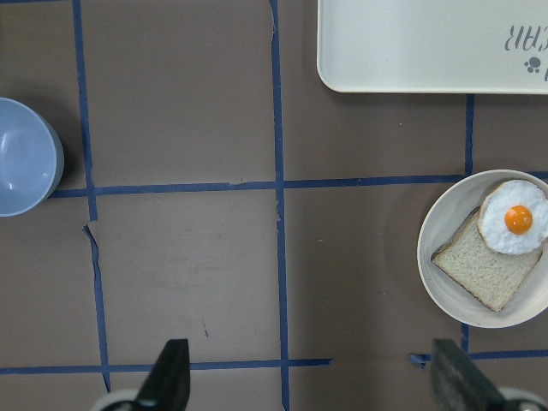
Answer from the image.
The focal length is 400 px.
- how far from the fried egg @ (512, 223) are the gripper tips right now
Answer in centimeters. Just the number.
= 42.0
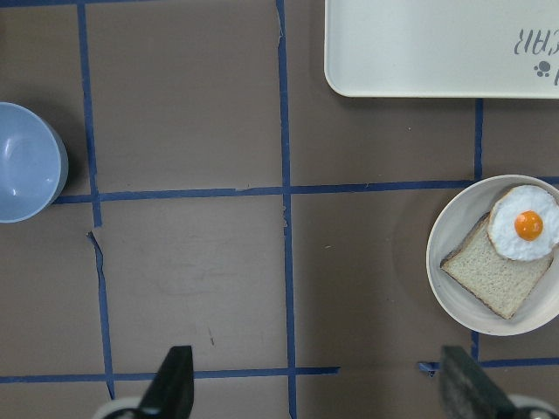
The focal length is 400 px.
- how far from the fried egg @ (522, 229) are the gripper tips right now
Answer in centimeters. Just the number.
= 42.4
